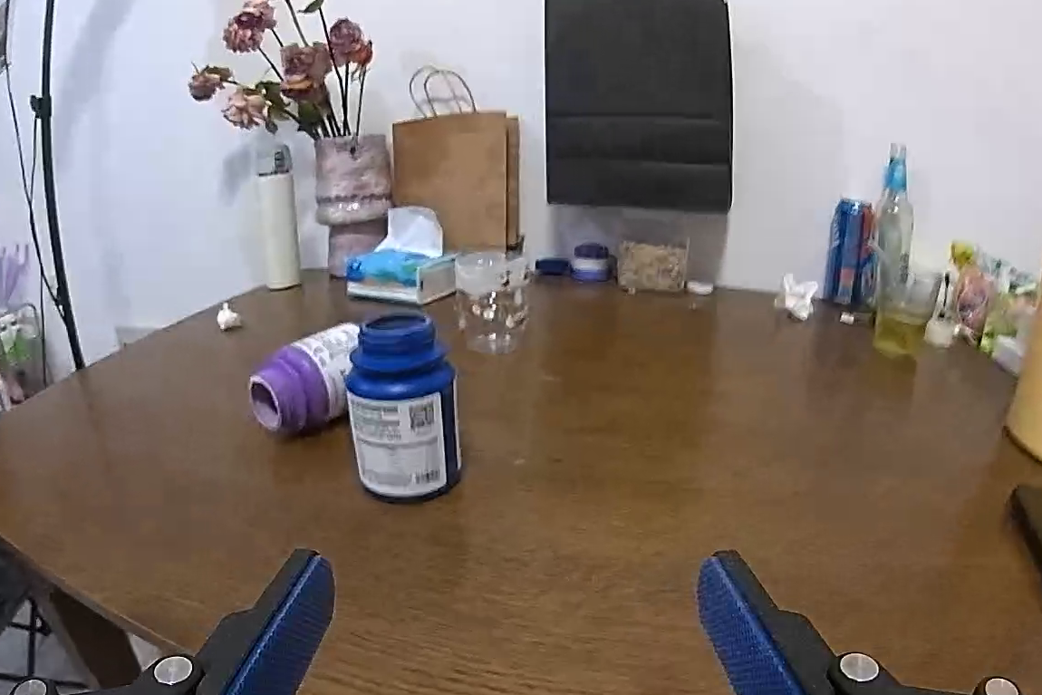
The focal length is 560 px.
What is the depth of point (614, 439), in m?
0.377
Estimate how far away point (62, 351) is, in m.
1.378
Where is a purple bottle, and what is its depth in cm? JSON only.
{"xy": [295, 390], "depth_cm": 35.3}
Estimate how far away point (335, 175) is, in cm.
79.7
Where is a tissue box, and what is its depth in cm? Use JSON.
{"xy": [431, 284], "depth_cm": 70.7}
